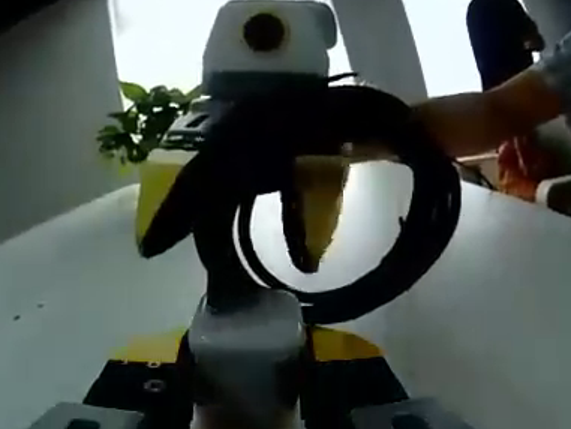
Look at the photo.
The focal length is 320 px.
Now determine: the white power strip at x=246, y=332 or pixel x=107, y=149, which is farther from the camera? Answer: Of the pair the white power strip at x=246, y=332 and pixel x=107, y=149, the one farther out is pixel x=107, y=149.
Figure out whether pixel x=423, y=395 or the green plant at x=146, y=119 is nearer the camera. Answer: Comparing the green plant at x=146, y=119 and pixel x=423, y=395, the smaller distance from the camera belongs to pixel x=423, y=395.
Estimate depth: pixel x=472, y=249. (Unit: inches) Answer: By my estimate, pixel x=472, y=249 is 10.0 inches from the camera.
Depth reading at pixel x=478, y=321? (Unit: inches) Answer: Pixel x=478, y=321 has a depth from the camera of 6.6 inches.
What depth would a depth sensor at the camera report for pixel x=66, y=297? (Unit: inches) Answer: Relative to the camera, pixel x=66, y=297 sits at a depth of 11.9 inches.
